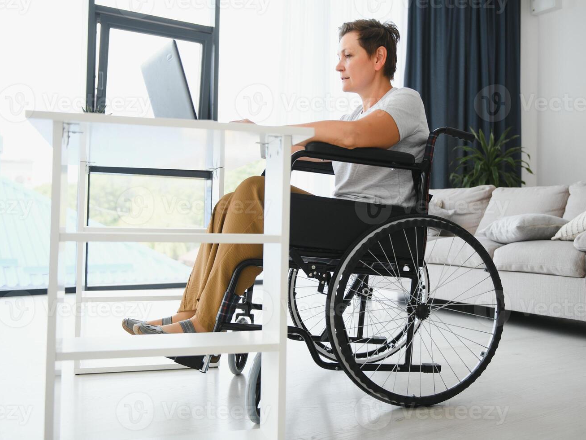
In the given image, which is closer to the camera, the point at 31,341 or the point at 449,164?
the point at 31,341

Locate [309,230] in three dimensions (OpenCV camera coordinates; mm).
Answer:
(39, 24, 1173)

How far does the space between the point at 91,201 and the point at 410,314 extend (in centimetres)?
274

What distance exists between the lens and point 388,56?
1.55m

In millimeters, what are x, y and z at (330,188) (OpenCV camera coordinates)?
(292, -248, 3860)

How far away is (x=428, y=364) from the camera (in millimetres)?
1358

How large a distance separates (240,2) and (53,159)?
316 centimetres

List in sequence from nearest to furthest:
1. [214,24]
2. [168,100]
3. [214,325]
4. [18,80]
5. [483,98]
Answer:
[214,325] → [168,100] → [18,80] → [214,24] → [483,98]

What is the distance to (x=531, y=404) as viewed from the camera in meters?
1.34

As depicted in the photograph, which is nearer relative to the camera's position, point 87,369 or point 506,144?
point 87,369

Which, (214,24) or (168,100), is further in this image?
(214,24)

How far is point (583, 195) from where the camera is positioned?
9.06 feet

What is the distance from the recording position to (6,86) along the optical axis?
9.78 ft

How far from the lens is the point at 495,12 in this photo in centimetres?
438

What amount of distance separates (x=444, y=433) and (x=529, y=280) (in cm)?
145

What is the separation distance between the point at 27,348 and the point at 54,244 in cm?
126

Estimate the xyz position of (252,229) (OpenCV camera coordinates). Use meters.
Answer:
(-0.10, 0.02, 1.20)

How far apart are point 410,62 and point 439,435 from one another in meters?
3.55

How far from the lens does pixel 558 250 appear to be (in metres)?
2.23

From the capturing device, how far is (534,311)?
230 cm

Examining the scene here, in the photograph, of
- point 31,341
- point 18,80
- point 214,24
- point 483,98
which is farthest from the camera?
point 483,98

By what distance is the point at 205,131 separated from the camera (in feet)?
3.08

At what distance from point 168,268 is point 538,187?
260 cm
